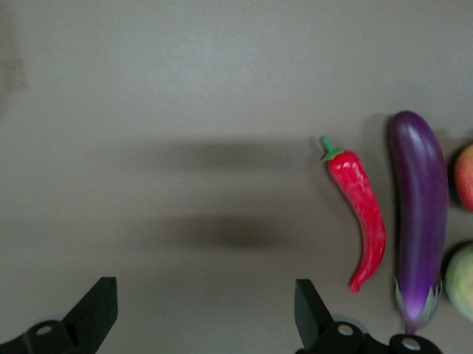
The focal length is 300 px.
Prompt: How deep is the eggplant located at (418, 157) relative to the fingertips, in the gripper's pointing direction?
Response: 11.0 centimeters

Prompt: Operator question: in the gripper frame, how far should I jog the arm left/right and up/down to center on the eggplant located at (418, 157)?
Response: right 18.2 centimeters and up 6.5 centimeters

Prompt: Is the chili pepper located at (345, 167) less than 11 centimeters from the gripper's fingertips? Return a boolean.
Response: false

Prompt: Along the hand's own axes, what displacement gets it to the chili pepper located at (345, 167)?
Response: right 12.4 centimeters, up 5.4 centimeters and forward 12.8 centimeters

